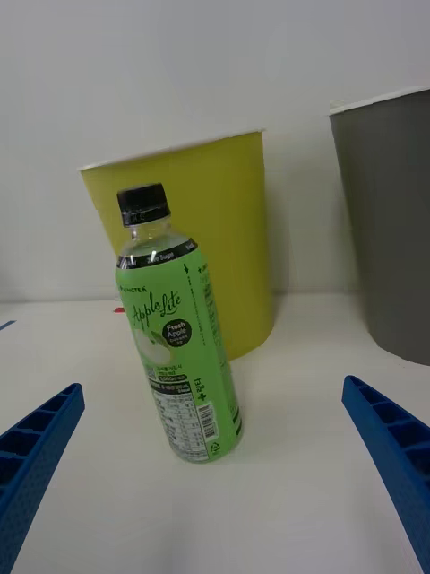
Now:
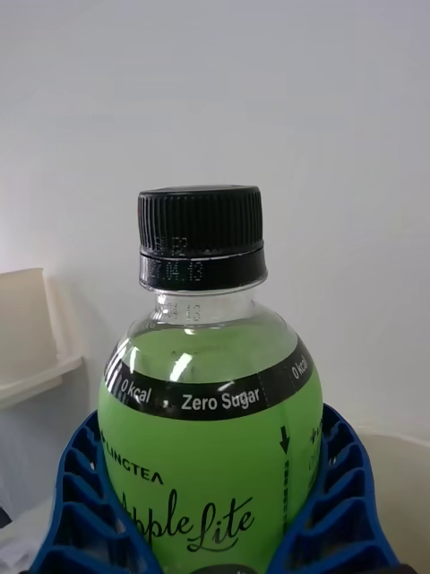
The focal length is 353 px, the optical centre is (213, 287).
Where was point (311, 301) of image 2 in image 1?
[137, 35]
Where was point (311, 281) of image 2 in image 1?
[135, 13]
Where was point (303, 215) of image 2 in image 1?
out of view
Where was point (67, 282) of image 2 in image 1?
out of view
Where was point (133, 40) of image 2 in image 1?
out of view
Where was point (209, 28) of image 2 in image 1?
out of view
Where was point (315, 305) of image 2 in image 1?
[141, 39]
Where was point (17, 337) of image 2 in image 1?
out of view
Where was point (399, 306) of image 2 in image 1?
[200, 22]
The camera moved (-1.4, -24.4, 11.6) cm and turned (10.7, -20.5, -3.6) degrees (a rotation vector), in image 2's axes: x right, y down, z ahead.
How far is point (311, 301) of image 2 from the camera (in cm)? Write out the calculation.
Same point in image 1: (137, 35)
Lens distortion: small
Without the rotation = (137, 35) rotated by (-10.7, 20.5, 3.6) degrees = (279, 125)
Disparity in y = 125 - 301 = -176 px
Pixels from centre = 125 - 287 = -162 px
Depth = (focal length * move down - pixels from centre * move ahead) / disparity = (353 * (-24.4) - (-162) * 11.6) / (-176) = (-8613.2 - (-1879.2)) / (-176) = -6734 / (-176) = 38.3 cm
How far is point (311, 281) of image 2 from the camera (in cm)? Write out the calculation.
Same point in image 1: (135, 13)
Lens distortion: too large to triangulate
Depth: about 36.9 cm
